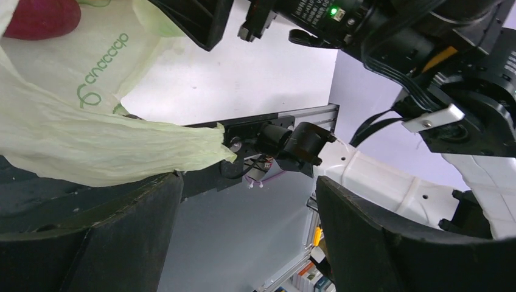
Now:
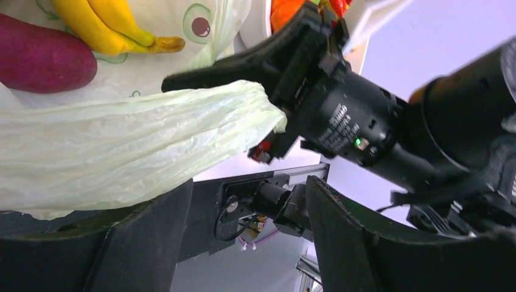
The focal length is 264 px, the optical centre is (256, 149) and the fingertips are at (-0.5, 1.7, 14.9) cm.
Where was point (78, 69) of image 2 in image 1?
[60, 14]
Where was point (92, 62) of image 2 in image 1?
[73, 6]
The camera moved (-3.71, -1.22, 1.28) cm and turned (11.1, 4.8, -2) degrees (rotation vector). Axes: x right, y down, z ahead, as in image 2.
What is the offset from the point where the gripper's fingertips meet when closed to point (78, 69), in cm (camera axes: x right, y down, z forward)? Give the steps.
Same point in image 1: (60, 14)
Lens distortion: small
Corrected for the turn = (60, 14) rotated by (-11.1, -4.8, 2) degrees = (45, 60)
Disparity in x = 45 - 78 = -33 px
Pixels from centre = 45 - 256 = -211 px
Depth = (focal length * move right - pixels from centre * move ahead) / disparity = (264 * (-3.71) - (-211) * 1.28) / (-33) = (-979.44 - (-270.08)) / (-33) = -709.36 / (-33) = 21.5 cm
Right of the camera ~ -14.7 cm
Down from the camera ~ -6.6 cm
From the fingertips = (right, down, depth) - fingertips = (-14.7, -6.6, 21.5) - (-0.5, 1.7, 14.9) = (-14.2, -8.3, 6.6) cm
Would closing now pinch that exact spot? no
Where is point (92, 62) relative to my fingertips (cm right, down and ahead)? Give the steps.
Same point in image 1: (73, 6)
Lens distortion: small
Corrected for the turn = (73, 6) rotated by (-11.1, -4.8, 2) degrees = (60, 54)
Disparity in x = 60 - 92 = -32 px
Pixels from centre = 60 - 256 = -196 px
Depth = (focal length * move right - pixels from centre * move ahead) / disparity = (264 * (-3.71) - (-196) * 1.28) / (-32) = (-979.44 - (-250.88)) / (-32) = -728.56 / (-32) = 22.8 cm
Right of the camera ~ -14.4 cm
Down from the camera ~ -7.6 cm
From the fingertips = (right, down, depth) - fingertips = (-14.4, -7.6, 22.8) - (-0.5, 1.7, 14.9) = (-13.9, -9.3, 7.9) cm
Would closing now pinch that exact spot? no
